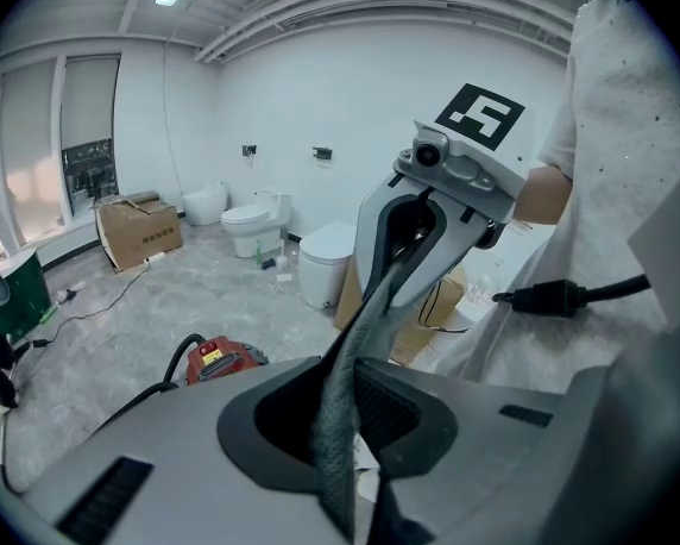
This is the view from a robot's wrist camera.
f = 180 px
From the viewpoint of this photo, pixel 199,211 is 198 centimeters away.
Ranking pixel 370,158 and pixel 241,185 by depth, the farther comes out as pixel 241,185.
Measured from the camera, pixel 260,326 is 107 centimeters away.
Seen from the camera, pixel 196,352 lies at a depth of 45 centimeters.
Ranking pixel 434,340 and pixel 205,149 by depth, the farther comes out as pixel 205,149.
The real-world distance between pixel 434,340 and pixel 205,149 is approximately 374 centimeters.
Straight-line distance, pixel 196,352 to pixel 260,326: 63 centimeters.
